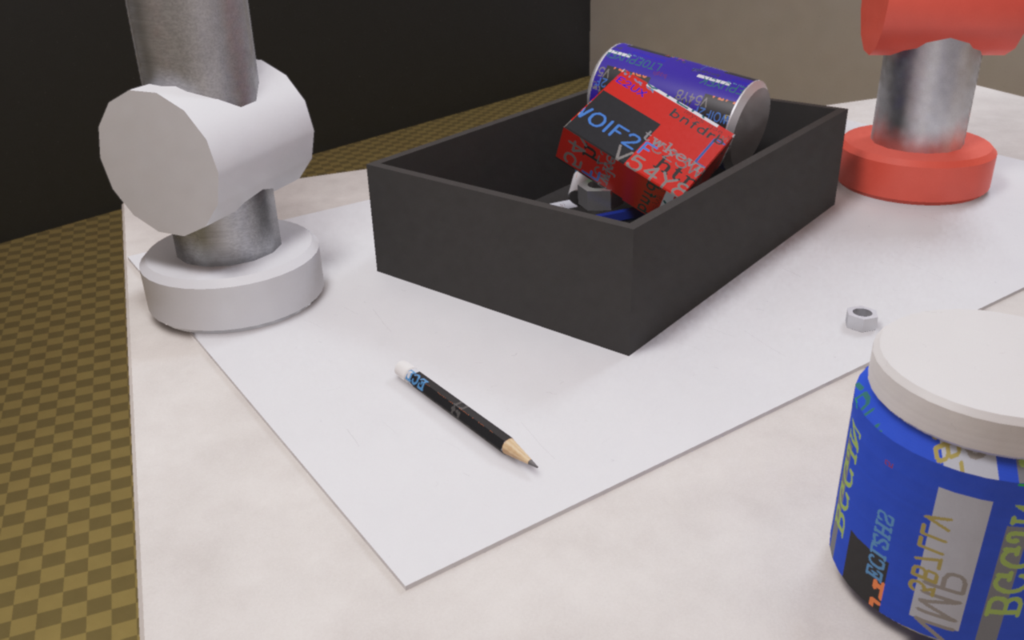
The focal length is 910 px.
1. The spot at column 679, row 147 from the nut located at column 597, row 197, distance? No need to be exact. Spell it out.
Six centimetres.
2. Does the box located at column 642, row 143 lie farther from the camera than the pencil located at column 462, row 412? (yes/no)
Yes.
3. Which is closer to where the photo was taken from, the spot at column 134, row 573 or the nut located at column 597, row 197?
The nut located at column 597, row 197.
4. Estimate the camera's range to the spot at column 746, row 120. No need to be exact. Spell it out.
Sixty-four centimetres.
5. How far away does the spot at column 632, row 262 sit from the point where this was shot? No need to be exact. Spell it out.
Forty-eight centimetres.
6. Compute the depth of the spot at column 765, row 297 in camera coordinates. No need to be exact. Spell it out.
Fifty-six centimetres.
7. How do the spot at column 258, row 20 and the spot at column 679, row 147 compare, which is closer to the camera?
The spot at column 679, row 147.
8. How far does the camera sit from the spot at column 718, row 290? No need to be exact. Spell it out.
Fifty-seven centimetres.
